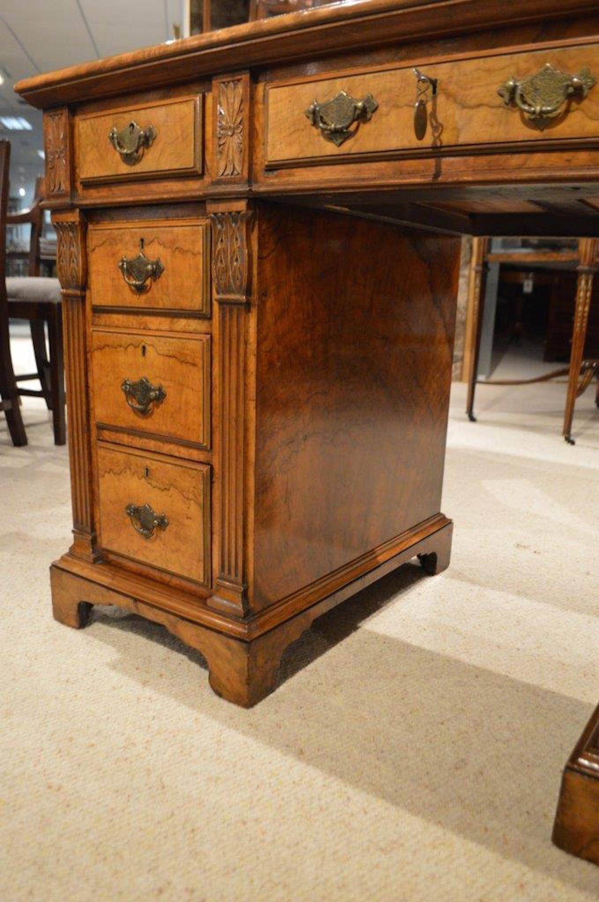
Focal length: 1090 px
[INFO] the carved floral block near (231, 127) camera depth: 1.37 metres.
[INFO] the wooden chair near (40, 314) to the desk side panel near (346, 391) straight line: 1.45 metres.
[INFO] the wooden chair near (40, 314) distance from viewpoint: 2.82 metres.
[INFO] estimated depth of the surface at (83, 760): 1.36 metres.
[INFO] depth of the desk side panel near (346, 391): 1.60 metres.
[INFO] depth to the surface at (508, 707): 1.49 metres.
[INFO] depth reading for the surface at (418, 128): 1.25 metres.
